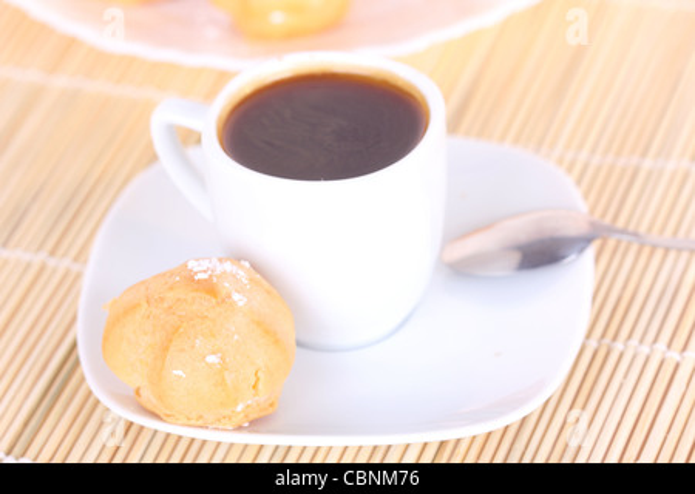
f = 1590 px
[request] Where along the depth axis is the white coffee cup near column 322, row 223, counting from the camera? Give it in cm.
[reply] 38.5 centimeters
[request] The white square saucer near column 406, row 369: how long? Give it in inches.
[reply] 5.1 inches
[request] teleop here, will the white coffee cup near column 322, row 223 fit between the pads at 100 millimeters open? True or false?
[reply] True
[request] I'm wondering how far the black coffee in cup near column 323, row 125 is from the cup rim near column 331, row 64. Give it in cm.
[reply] 2.3 centimeters
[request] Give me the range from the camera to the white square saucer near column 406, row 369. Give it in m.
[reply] 0.404 meters
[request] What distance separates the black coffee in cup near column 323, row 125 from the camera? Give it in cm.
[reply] 40.6 centimeters
